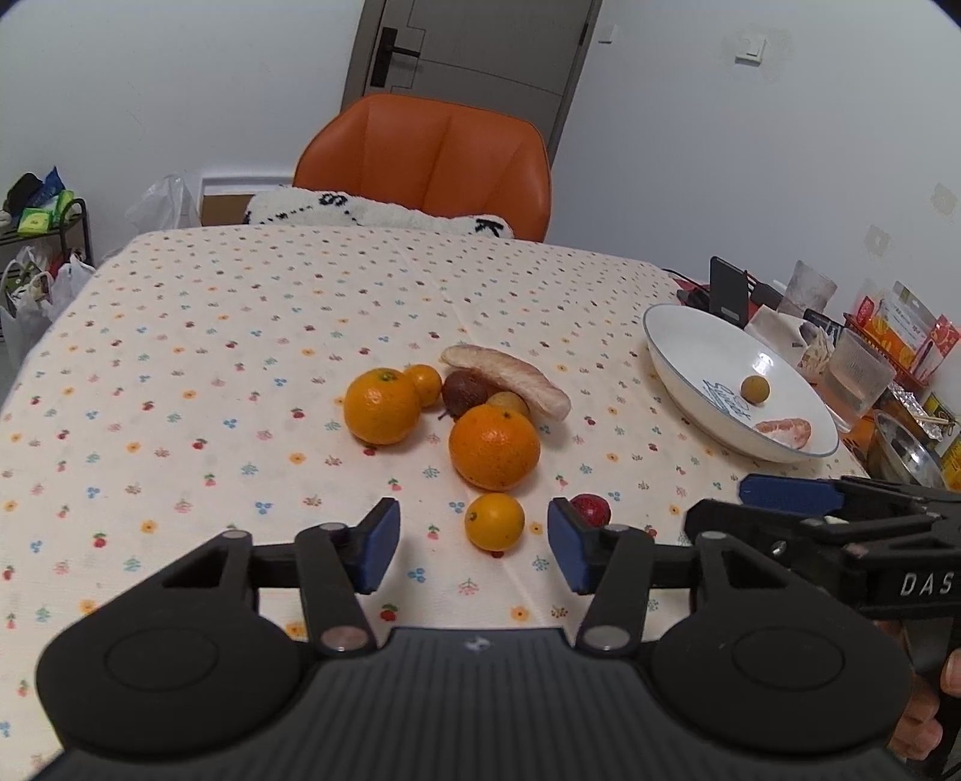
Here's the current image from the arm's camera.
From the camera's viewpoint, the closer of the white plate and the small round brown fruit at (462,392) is the small round brown fruit.
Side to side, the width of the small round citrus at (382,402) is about 3.7 cm.
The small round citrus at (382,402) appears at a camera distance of 20.5 cm.
